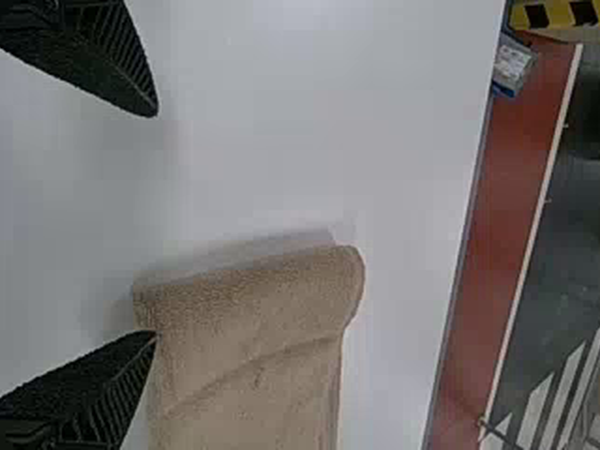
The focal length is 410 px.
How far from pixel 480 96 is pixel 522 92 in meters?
2.03

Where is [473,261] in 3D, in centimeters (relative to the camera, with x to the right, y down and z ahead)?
(101.6, 21.4, 232.3)

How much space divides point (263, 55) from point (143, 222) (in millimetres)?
129

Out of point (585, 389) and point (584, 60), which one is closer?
point (584, 60)

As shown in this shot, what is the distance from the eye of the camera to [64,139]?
0.21 metres

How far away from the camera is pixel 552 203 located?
278.7 cm

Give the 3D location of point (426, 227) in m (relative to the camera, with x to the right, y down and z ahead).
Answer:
(0.138, 0.003, 0.436)

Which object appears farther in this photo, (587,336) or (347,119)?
(587,336)

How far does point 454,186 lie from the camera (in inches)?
17.54

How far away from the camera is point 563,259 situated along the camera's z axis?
3288 millimetres

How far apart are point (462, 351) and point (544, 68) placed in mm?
1778

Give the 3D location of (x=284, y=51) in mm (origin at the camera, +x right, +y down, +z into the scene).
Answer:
(-10, -116, 271)

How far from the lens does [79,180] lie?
22.1 cm

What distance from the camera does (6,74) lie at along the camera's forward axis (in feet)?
0.62

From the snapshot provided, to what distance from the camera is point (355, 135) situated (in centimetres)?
33.3

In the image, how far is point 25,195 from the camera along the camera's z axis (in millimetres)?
209

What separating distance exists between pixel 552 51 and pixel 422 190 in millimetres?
2369

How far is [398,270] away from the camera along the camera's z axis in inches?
16.87

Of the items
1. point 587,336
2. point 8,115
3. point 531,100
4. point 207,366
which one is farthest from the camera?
point 587,336

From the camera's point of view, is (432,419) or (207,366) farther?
(432,419)

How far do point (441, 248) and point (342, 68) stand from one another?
0.26m

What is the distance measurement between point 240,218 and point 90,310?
0.11m

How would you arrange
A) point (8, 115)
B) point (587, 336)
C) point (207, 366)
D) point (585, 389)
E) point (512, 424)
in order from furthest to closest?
point (585, 389) > point (587, 336) > point (512, 424) > point (207, 366) > point (8, 115)
